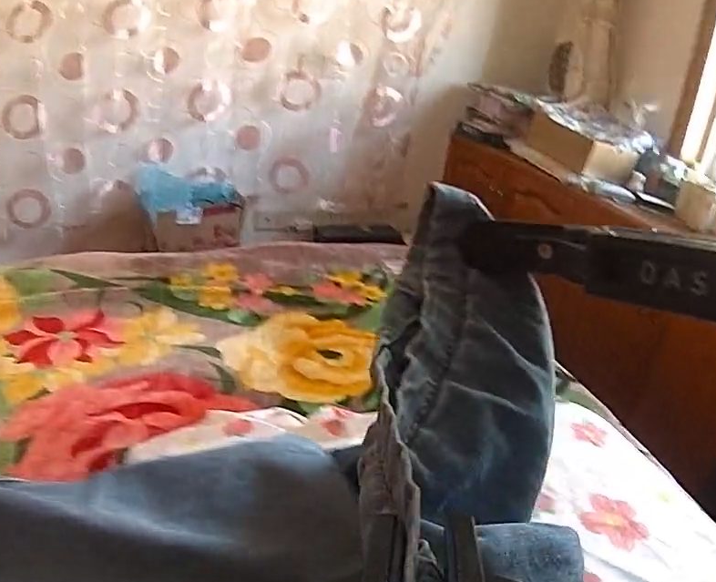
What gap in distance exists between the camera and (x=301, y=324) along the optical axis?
1.085m

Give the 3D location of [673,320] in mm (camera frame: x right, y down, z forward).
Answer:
(799, 48, 1275)

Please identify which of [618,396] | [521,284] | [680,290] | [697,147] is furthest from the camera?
[697,147]

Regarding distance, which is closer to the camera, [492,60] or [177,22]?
[177,22]

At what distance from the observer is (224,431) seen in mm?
626

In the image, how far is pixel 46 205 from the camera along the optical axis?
1667mm

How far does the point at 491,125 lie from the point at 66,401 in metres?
1.725

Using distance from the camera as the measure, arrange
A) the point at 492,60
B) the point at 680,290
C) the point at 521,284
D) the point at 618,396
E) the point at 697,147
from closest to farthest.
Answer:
1. the point at 680,290
2. the point at 521,284
3. the point at 618,396
4. the point at 697,147
5. the point at 492,60

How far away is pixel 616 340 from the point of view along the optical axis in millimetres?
1458

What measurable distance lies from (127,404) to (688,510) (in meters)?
0.750

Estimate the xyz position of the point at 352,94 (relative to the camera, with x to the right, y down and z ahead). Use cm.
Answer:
(-3.1, -69.6, 190.2)

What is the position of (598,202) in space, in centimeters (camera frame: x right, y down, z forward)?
(68.1, -27.7, 151.1)

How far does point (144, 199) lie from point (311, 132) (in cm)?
61.1

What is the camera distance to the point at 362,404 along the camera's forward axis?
0.880 meters

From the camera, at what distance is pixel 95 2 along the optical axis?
1454mm

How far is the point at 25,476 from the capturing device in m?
0.621

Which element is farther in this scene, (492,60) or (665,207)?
(492,60)

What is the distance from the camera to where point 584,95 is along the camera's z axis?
1854 millimetres

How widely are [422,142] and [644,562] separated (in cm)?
195.8

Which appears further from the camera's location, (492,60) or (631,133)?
(492,60)

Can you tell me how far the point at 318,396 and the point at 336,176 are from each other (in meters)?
1.275

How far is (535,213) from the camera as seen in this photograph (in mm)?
1762

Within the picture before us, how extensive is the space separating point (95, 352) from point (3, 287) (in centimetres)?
33.2
